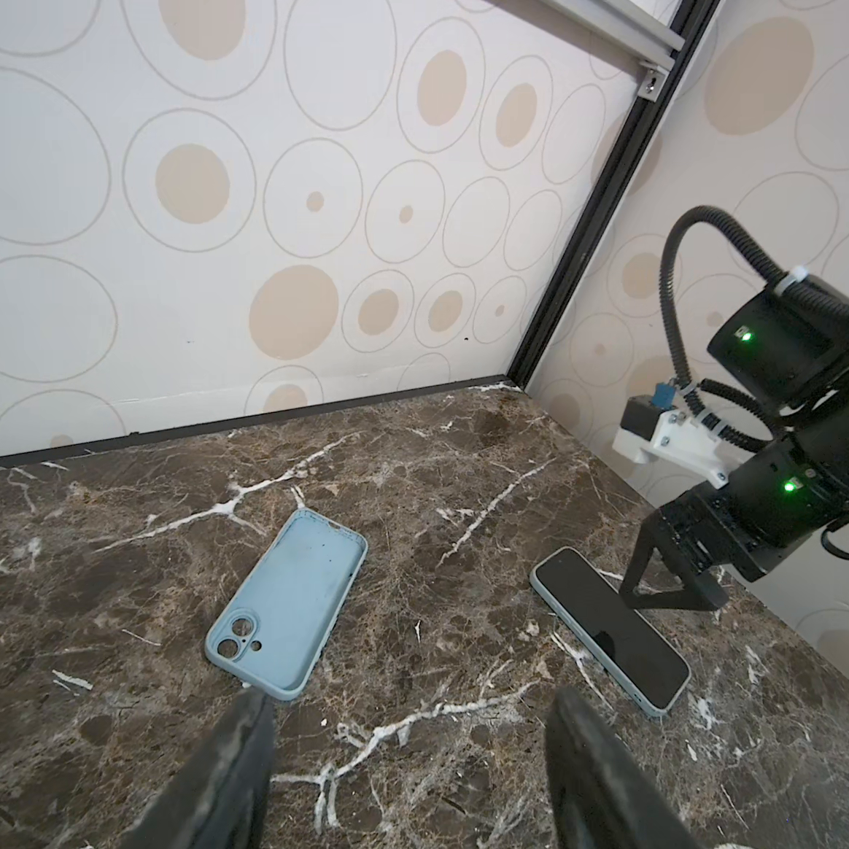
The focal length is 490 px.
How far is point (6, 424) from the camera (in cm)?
41.9
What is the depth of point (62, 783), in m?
0.27
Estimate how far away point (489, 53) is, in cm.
47.6
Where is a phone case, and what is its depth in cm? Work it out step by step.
Location: (275, 621)
Edge pixels: (247, 577), (333, 625)
Apparent span = sqrt((333 - 247)^2 + (625 - 577)^2) = 98 px
Physical span: about 7.6 cm
Distance from the camera = focal length * physical span / apparent span = 490 * 7.6 / 98 = 38.0 cm
